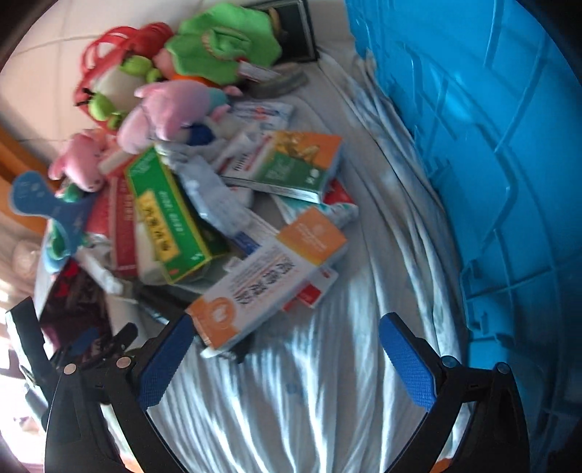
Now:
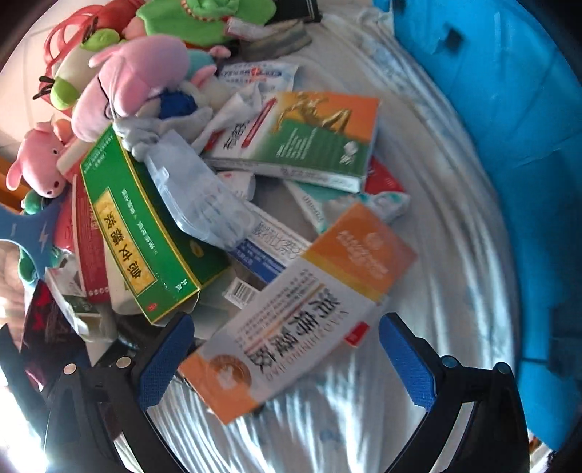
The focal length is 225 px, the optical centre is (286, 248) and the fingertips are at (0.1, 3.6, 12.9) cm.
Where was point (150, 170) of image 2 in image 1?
[181, 180]
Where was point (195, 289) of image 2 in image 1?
[206, 259]
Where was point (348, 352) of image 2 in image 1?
[309, 317]
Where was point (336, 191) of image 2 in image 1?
[304, 202]
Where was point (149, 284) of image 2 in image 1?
[174, 255]
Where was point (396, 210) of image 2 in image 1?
[346, 215]
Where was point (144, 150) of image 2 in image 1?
[179, 166]
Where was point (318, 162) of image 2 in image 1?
[293, 182]
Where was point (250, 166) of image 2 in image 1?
[249, 184]
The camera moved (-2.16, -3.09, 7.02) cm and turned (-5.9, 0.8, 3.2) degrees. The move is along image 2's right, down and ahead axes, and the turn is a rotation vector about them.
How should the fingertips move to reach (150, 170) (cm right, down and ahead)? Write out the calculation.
Same point in image 1: (181, 180)
Lens distortion: too large to triangulate
Depth ≈ 11.9 cm
Right of the camera ≈ -8.8 cm
Down from the camera ≈ -5.1 cm
From the fingertips = (right, down, depth) − fingertips = (-8.8, -5.1, 11.9) − (0.1, 3.6, 12.9) = (-8.9, -8.7, -1.0) cm
Between the fingers? no
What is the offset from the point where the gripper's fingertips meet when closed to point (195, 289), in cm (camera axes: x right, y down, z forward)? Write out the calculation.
Same point in image 1: (206, 259)
Lens distortion: small
Corrected for the turn = (206, 259) rotated by (5.9, -0.8, -3.2) degrees = (203, 240)
Shift in y = 240 − 289 = -49 px
Pixels from centre = 240 − 248 = -8 px
Depth = (focal length × move down − pixels from centre × move ahead) ÷ shift = (225 × (-3.09) − (-8) × 7.02) ÷ (-49) = (-695.25 − (-56.16)) ÷ (-49) = -639.09 ÷ (-49) = 13.0 cm
Right of the camera ≈ -5.7 cm
Down from the camera ≈ 2.5 cm
From the fingertips = (right, down, depth) − fingertips = (-5.7, 2.5, 13.0) − (0.1, 3.6, 12.9) = (-5.8, -1.1, 0.1) cm
Between the fingers? no
